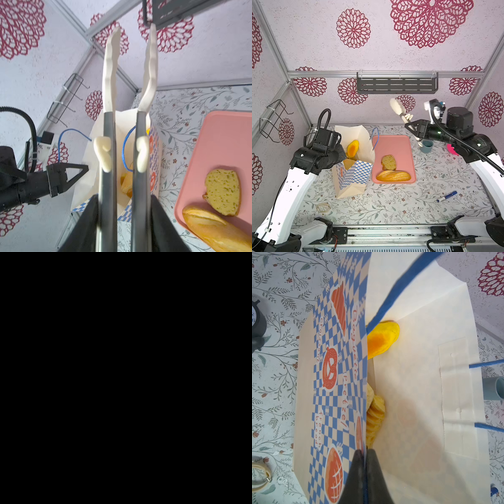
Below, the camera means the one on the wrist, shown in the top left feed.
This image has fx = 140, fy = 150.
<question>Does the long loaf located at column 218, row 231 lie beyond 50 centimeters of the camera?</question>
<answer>No.</answer>
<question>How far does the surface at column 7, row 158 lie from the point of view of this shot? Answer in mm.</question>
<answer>The camera is 254 millimeters from the surface at column 7, row 158.</answer>
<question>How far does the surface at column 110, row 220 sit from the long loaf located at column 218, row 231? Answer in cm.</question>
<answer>Straight line: 39.5 centimeters.</answer>
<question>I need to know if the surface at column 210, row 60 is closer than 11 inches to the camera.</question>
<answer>No.</answer>
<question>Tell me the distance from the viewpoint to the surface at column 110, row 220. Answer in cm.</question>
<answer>Roughly 7.6 centimeters.</answer>
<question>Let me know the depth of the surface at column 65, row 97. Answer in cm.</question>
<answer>Maybe 67.8 centimeters.</answer>
